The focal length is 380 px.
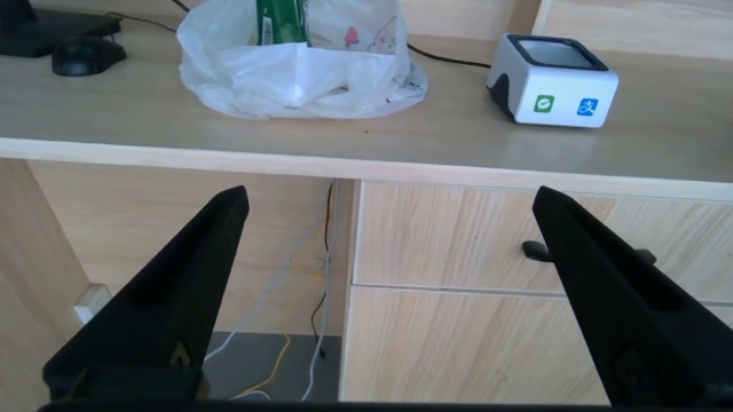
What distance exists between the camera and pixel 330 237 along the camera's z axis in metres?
0.930

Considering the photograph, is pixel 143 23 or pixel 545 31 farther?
pixel 545 31

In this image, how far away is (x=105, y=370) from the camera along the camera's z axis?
63 mm

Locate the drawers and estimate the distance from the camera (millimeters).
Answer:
(458,240), 351 millimeters

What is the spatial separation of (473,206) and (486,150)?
5.1 centimetres

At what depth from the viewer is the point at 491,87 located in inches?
16.93

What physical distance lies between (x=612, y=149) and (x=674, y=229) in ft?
0.308

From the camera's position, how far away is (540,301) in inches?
16.03

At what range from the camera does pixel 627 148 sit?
35.3 cm

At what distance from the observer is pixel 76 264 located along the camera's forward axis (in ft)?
3.257

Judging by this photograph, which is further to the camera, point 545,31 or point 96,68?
point 545,31

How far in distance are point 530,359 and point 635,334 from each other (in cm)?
45.0

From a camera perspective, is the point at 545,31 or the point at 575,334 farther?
the point at 545,31

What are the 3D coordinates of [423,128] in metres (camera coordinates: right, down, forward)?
(0.057, -0.083, 0.353)

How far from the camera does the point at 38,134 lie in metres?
0.296

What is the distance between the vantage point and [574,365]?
48.0 cm

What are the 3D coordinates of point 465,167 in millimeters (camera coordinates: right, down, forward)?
(82, -39, 297)

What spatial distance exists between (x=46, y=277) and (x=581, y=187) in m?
1.150
